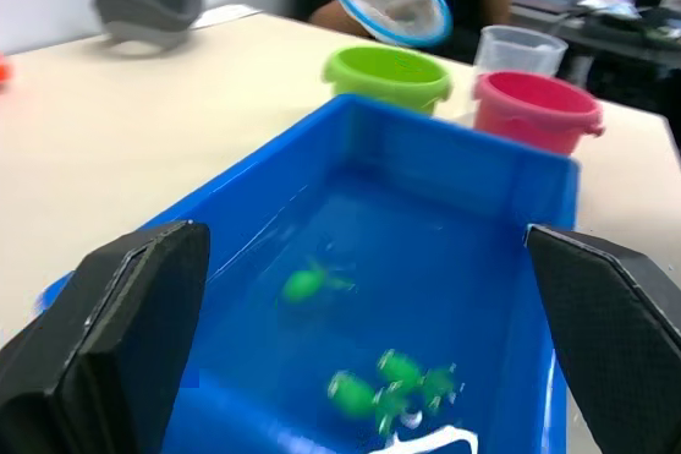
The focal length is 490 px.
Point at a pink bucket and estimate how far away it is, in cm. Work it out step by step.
Location: (536, 110)
Edges: (474, 94), (603, 128)
Span in pixels = √((603 − 474)² + (128 − 94)²) = 133 px
Actual span ≈ 11.7 cm
Distance from the camera = focal length × actual span ÷ span in pixels = 490 × 11.7 ÷ 133 = 43.1 cm
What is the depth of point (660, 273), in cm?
7.0
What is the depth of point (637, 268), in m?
0.07
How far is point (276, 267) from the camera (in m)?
0.31
